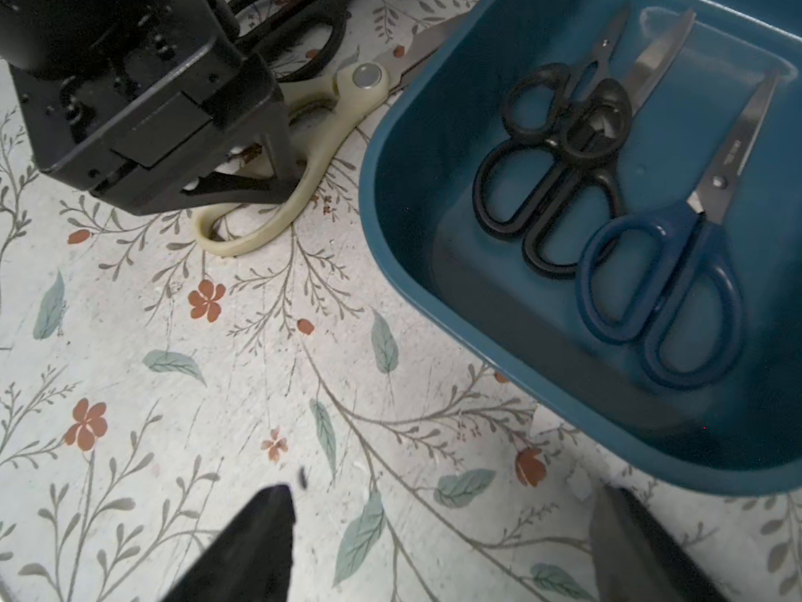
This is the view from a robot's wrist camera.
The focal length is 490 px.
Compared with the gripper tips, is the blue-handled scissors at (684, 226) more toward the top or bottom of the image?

top

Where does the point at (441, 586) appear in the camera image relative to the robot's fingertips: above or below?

below

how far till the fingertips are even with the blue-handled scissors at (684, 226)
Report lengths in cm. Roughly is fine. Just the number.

12

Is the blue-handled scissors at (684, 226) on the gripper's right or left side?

right

